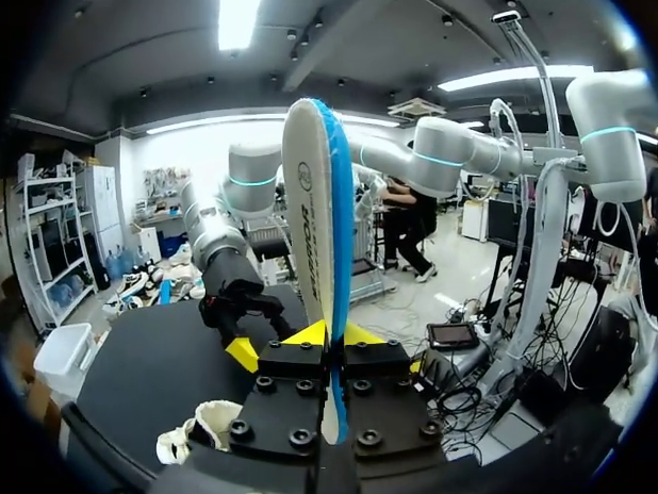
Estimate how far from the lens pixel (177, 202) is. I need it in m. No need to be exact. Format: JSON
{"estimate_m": 3.71}
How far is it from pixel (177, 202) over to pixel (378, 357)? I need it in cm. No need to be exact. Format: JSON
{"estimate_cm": 483}
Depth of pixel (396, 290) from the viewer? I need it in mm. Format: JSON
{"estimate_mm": 2146}
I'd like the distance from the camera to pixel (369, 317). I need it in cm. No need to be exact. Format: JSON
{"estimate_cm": 175}
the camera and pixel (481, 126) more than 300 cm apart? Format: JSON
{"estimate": true}
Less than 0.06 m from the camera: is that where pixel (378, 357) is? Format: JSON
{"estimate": false}
